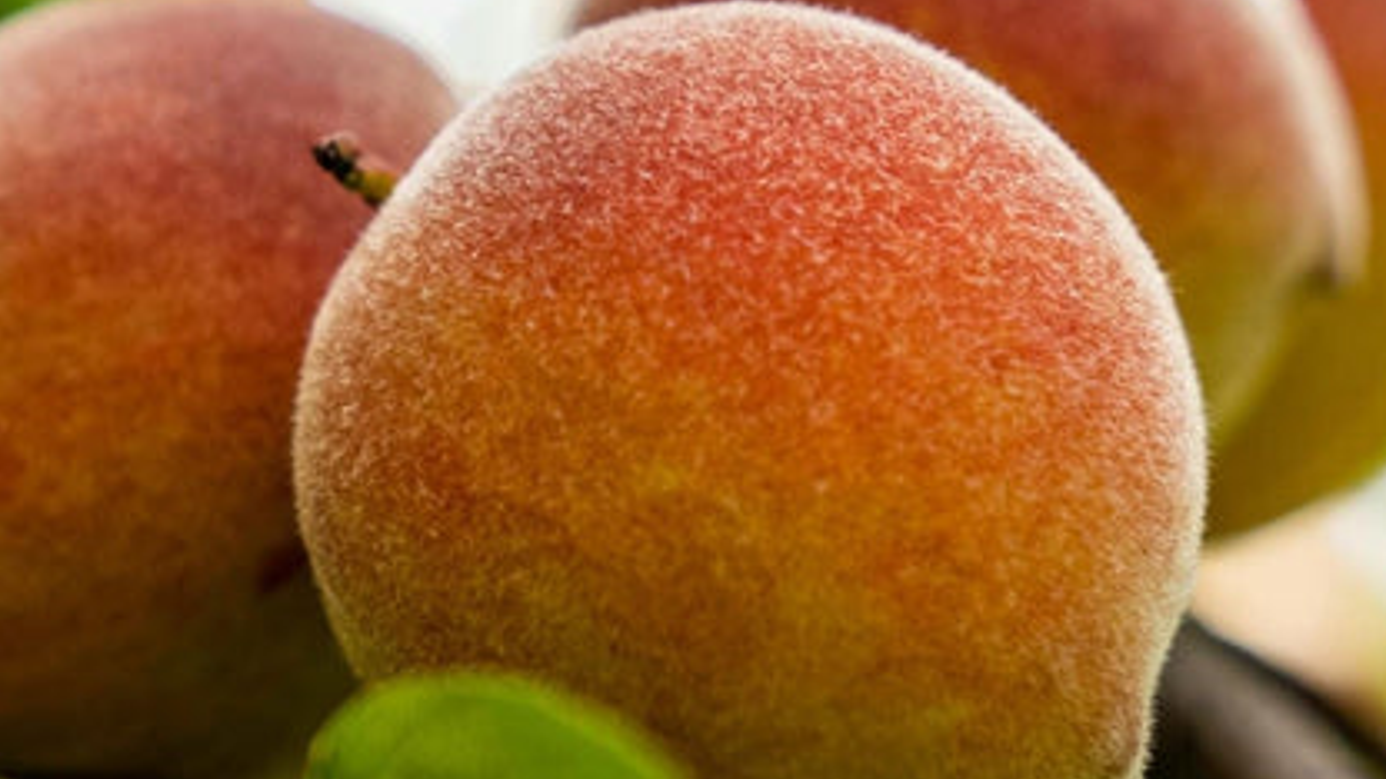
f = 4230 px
Would you mind estimating how wide the peach tree fruit at pixel (771, 431) is? Measure in millimetres. Digits only.
Answer:
68
